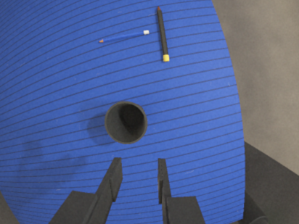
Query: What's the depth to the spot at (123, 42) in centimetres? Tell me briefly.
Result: Around 30.0 cm.
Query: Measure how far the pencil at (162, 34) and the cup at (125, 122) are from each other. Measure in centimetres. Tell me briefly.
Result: About 18.5 cm apart.
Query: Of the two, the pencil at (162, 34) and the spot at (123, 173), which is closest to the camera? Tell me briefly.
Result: Should be the pencil at (162, 34).
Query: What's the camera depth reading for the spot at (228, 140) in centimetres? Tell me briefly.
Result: Roughly 31.6 cm from the viewpoint.
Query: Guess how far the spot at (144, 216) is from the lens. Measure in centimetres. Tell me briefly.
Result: Maybe 35.0 cm.
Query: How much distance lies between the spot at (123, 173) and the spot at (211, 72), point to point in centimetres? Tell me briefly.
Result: 28.1 cm
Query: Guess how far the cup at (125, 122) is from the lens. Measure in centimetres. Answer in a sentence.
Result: That's 31.1 cm.
